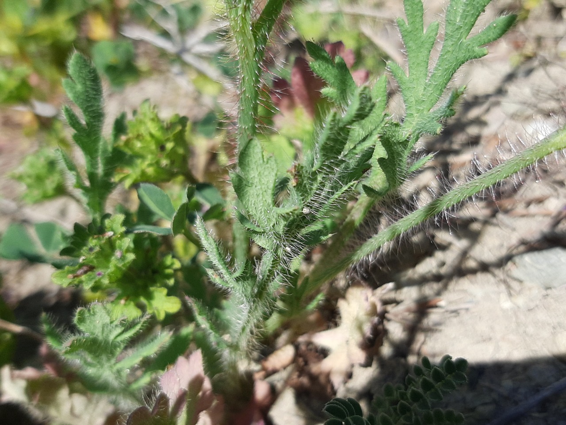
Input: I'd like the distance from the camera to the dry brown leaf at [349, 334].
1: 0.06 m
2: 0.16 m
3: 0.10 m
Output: 2
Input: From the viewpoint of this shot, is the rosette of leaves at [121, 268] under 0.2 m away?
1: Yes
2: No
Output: 1
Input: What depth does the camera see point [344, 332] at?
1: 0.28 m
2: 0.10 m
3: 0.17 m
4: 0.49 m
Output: 3
